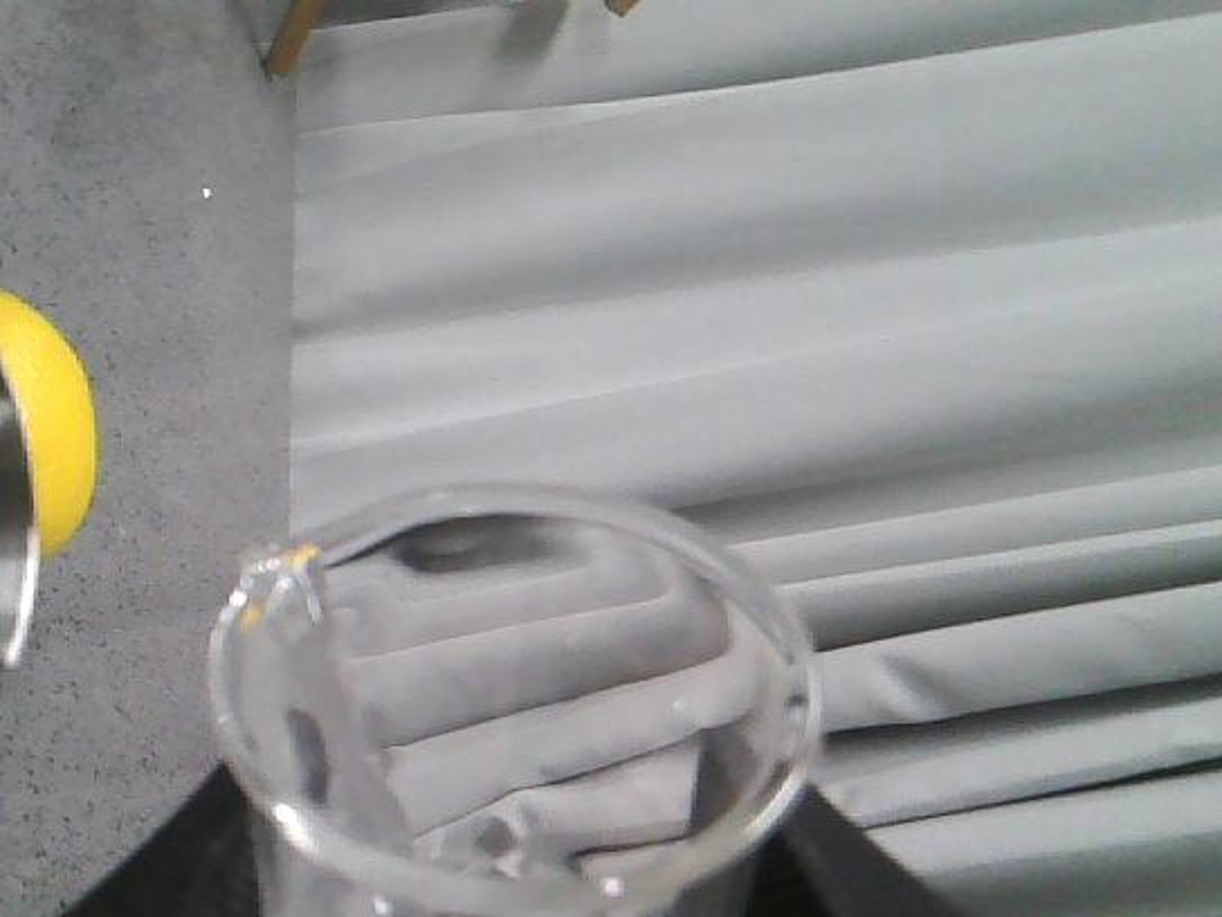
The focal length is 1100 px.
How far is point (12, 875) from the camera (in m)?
0.379
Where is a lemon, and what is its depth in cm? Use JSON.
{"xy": [41, 365], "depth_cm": 30.0}
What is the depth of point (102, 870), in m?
0.435
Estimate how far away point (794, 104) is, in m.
0.746
